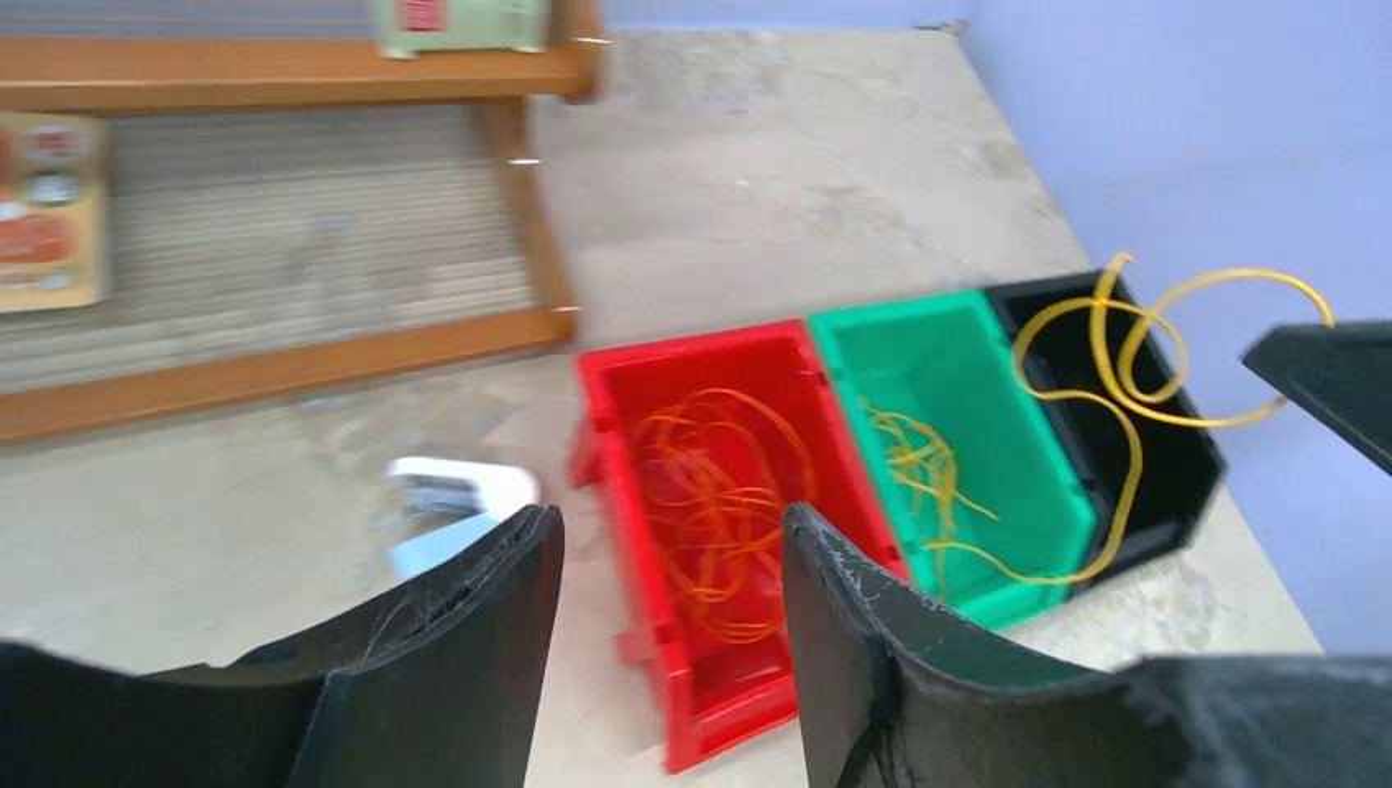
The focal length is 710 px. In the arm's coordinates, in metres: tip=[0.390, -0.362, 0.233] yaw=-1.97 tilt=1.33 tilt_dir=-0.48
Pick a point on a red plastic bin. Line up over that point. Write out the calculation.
Red plastic bin: at (723, 685)
Spot straight below the gripper: (543, 656)
Offset right in the image ≈ 0.087 m
Offset up in the image ≈ -0.010 m
Image right, in the arm's axes = (cos(yaw), sin(yaw)) = (cos(-1.97), sin(-1.97)) = (-0.389, -0.921)
Image up, in the arm's axes = (-sin(yaw), cos(yaw)) = (0.921, -0.389)
Move = offset right × image right + offset up × image up = 0.087 × (-0.389, -0.921) + (-0.010) × (0.921, -0.389) = (-0.043, -0.076) m
New position = tip + move = (0.390, -0.362) + (-0.043, -0.076) = (0.347, -0.438) m
Length of the move = √((-0.043)² + (-0.076)²) = 0.087 m
Lined up before the move (within 0.02 m)? 0.087 ≥ 0.02, so no
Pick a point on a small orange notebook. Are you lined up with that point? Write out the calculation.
Small orange notebook: at (54, 238)
Spot straight below the gripper: (543, 656)
Offset right in the image ≈ -0.234 m
Offset up in the image ≈ 0.158 m
Image right, in the arm's axes = (cos(yaw), sin(yaw)) = (cos(-1.97), sin(-1.97)) = (-0.389, -0.921)
Image up, in the arm's axes = (-sin(yaw), cos(yaw)) = (0.921, -0.389)
Move = offset right × image right + offset up × image up = -0.234 × (-0.389, -0.921) + 0.158 × (0.921, -0.389) = (0.237, 0.154) m
New position = tip + move = (0.390, -0.362) + (0.237, 0.154) = (0.627, -0.208) m
Length of the move = √(0.237² + 0.154²) = 0.283 m
Lined up (within 0.02 m)? 0.283 ≥ 0.02, so no
